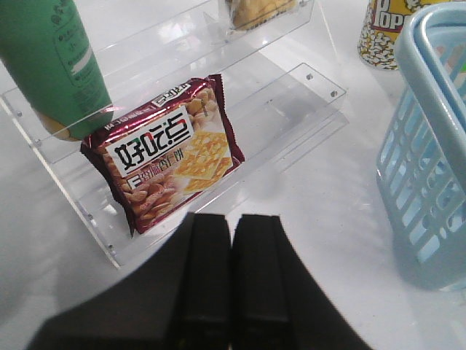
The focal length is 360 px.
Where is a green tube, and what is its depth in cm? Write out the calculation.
Pixel: (54, 62)
Opposite edges: (14, 80), (92, 50)
Size in the image = √((92 − 14)² + (80 − 50)²) = 84 px
Real size ≈ 6.3 cm
Depth = focal length × real size ÷ size in the image = 360 × 6.3 ÷ 84 = 27.0 cm
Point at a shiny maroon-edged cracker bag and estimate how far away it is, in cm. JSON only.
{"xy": [167, 157], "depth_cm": 34.2}
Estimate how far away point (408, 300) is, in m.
0.349
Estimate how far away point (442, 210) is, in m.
0.287
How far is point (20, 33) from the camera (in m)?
0.243
